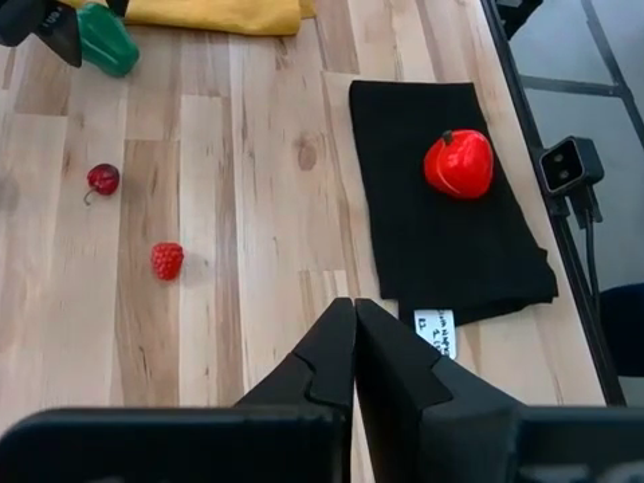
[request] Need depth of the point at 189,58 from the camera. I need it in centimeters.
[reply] 40.3
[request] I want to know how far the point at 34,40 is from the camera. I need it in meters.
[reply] 0.369
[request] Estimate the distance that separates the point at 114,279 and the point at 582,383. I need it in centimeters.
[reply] 39.9
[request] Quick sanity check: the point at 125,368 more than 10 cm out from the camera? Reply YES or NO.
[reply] YES
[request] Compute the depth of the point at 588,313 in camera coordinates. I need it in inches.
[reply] 16.1
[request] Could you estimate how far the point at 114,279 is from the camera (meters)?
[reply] 0.314
